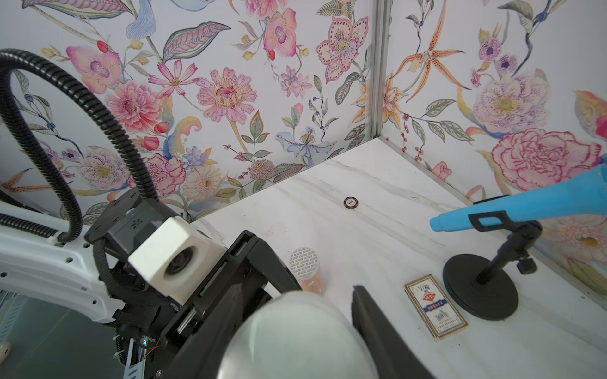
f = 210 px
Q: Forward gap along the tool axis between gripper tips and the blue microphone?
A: 0.164 metres
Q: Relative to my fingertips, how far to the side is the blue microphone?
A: right 0.286 metres
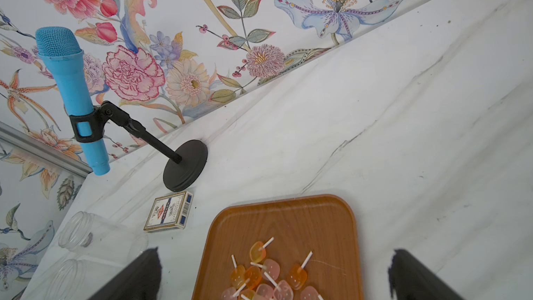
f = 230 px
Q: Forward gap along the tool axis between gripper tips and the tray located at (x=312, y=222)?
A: 0.157 metres
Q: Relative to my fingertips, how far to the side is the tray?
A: right 0.045 metres
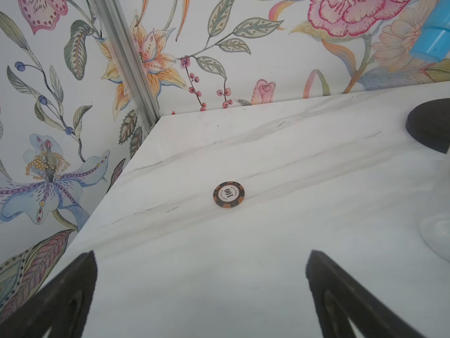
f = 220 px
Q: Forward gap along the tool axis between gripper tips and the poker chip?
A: 0.165 metres
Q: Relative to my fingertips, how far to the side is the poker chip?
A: right 0.036 metres
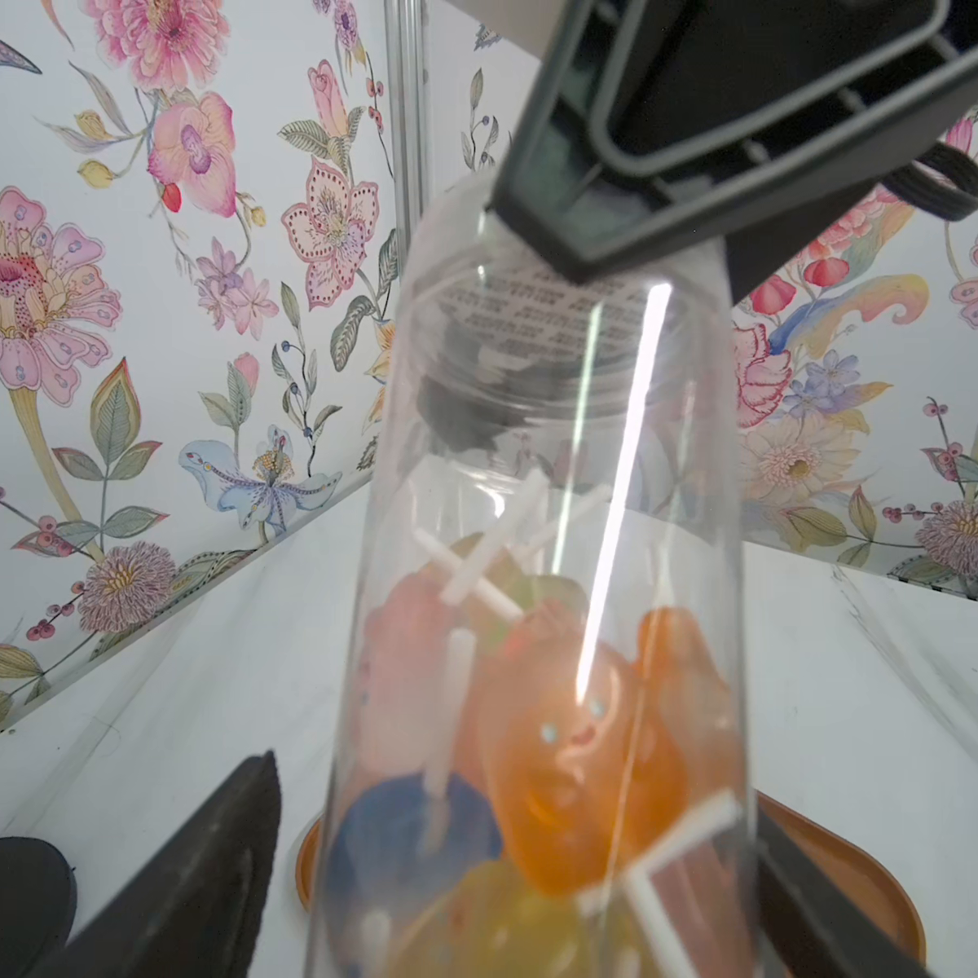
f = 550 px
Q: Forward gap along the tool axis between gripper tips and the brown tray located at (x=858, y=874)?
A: 0.130 metres
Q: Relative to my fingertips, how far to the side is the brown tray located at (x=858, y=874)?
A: right 0.228 metres
